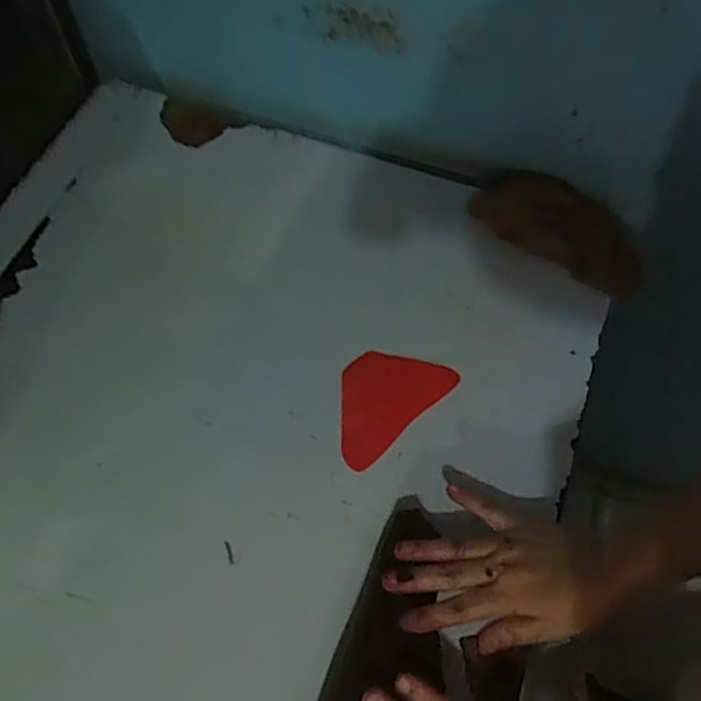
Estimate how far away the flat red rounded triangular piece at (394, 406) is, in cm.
63.7
